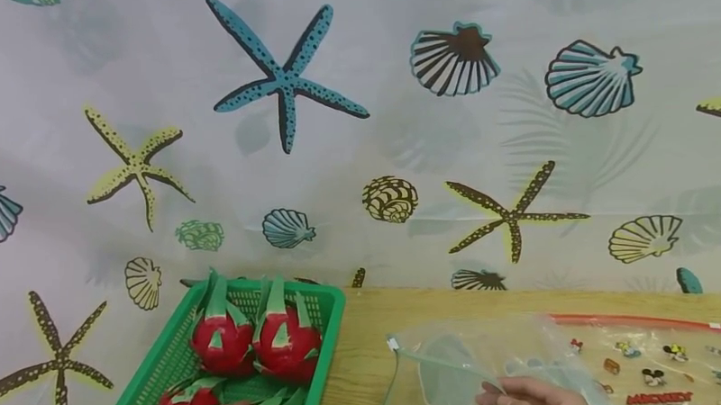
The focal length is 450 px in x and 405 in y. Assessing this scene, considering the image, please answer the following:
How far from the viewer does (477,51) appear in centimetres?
50.4

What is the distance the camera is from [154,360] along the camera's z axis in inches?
24.07

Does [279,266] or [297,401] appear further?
[279,266]

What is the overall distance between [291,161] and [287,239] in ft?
0.531

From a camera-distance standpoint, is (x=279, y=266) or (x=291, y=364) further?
(x=279, y=266)

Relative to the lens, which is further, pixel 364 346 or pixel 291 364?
pixel 364 346

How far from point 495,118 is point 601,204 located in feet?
0.713

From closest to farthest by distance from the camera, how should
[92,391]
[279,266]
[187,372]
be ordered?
1. [92,391]
2. [187,372]
3. [279,266]

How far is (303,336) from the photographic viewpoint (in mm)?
630

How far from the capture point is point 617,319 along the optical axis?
2.275 ft

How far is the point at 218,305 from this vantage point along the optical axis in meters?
0.669

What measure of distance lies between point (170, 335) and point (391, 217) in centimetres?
38.2

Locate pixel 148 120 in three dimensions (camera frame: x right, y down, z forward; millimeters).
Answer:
(-289, -124, 612)

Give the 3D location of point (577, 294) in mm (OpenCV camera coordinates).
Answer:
(362, 172, 759)

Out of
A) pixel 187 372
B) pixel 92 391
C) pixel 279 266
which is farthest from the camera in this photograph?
pixel 279 266

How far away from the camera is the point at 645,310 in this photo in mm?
710

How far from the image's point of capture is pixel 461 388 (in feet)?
1.947

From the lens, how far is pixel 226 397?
66.4cm

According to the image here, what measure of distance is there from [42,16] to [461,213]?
58.1cm

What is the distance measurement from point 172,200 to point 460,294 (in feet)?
1.681

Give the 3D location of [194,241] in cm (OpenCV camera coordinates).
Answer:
(-29.2, 7.6, 78.2)

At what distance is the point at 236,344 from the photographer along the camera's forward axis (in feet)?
2.124

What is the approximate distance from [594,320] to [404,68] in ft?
1.690
